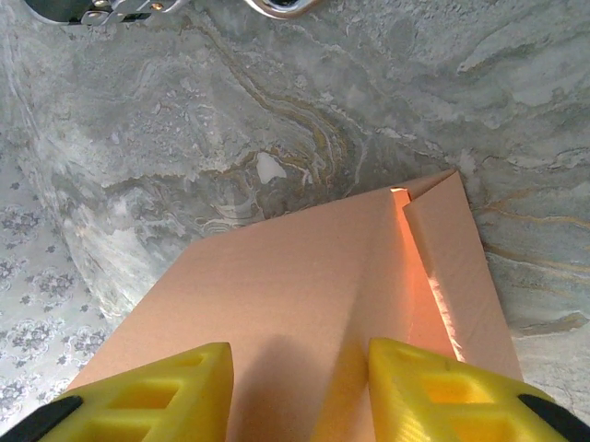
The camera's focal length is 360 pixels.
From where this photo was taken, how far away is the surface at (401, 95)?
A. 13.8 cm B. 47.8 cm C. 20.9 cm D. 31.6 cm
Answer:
A
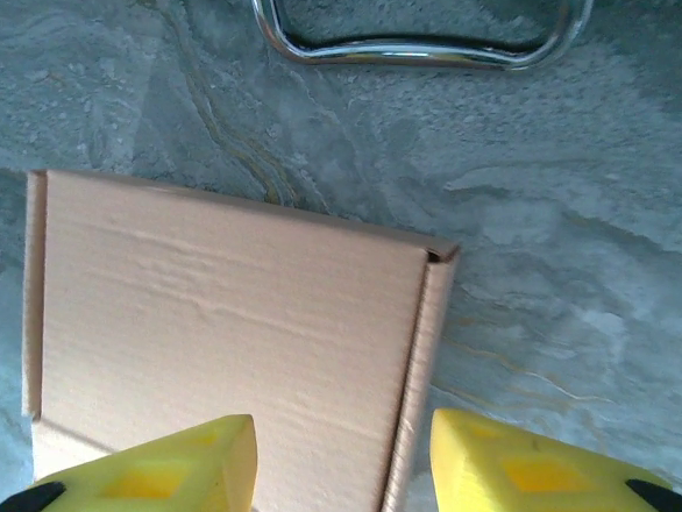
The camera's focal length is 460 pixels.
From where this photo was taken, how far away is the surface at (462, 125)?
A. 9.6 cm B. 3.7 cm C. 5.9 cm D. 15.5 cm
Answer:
D
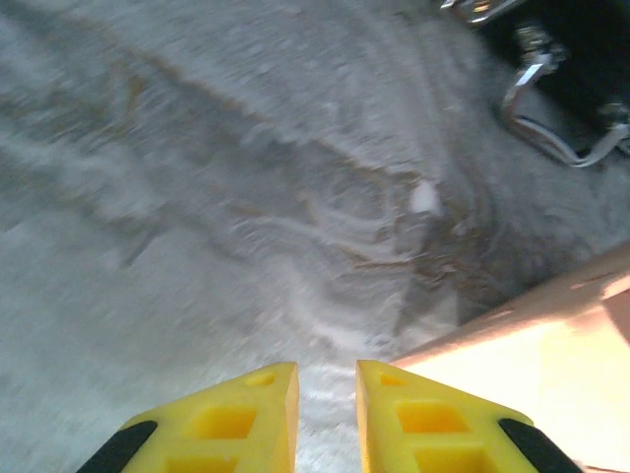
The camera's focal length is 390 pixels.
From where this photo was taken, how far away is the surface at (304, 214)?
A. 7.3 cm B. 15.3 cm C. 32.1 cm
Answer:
B
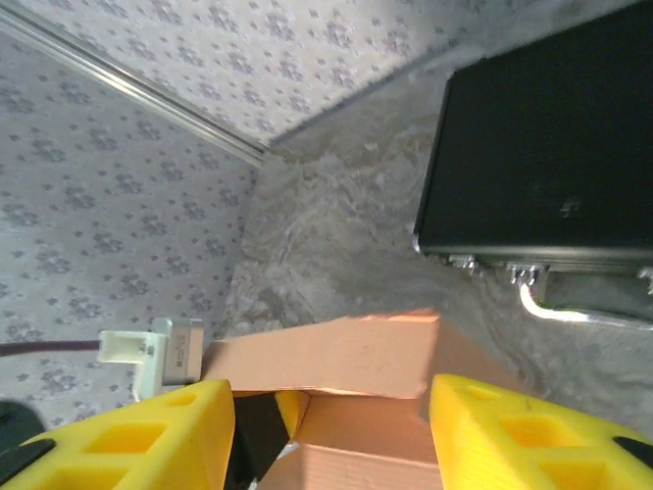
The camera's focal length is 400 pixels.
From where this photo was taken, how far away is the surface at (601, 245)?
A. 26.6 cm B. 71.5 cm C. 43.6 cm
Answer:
A
